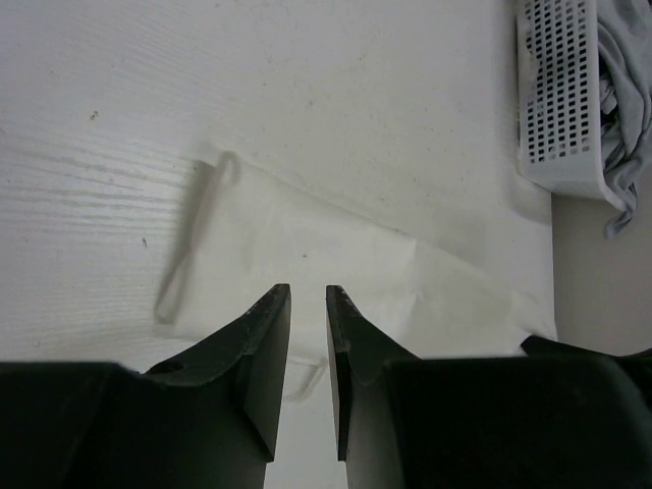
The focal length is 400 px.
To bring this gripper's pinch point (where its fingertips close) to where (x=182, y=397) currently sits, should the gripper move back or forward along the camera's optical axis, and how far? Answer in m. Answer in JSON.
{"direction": "back", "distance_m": 0.102}

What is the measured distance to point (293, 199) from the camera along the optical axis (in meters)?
0.273

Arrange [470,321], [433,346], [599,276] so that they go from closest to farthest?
[433,346] < [470,321] < [599,276]

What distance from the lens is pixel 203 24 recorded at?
22.9cm

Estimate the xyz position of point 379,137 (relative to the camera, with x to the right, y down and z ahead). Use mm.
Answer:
(53, -98, 342)

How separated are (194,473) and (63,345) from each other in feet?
0.489

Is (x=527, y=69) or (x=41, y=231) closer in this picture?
(x=41, y=231)

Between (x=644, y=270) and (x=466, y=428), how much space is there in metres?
0.781

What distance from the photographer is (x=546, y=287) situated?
64.6 cm

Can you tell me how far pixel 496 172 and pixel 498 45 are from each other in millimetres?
181

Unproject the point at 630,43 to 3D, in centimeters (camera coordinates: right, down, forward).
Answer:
(42.2, -28.1, 53.4)

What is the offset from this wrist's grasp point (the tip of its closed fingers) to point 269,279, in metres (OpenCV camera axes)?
(-0.027, 0.002, 0.107)

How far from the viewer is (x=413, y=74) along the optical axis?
38.4cm

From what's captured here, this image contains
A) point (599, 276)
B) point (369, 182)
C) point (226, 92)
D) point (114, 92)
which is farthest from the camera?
point (599, 276)

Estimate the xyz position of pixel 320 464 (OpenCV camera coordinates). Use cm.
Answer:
(0.1, 15.3, 28.3)

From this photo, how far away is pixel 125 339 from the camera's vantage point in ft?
0.639

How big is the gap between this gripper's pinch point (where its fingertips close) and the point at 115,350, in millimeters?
108

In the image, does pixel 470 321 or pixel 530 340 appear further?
pixel 470 321

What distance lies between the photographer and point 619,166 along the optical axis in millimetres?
598

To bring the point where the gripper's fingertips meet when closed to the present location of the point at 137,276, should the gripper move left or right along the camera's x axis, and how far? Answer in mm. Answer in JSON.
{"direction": "left", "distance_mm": 87}

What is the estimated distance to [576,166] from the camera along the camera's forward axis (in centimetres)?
49.8

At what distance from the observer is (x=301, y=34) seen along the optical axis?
283 mm

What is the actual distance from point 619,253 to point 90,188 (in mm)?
760

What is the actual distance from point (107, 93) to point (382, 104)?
0.228 meters

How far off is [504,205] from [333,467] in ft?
1.325

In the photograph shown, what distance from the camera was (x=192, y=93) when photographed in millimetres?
223
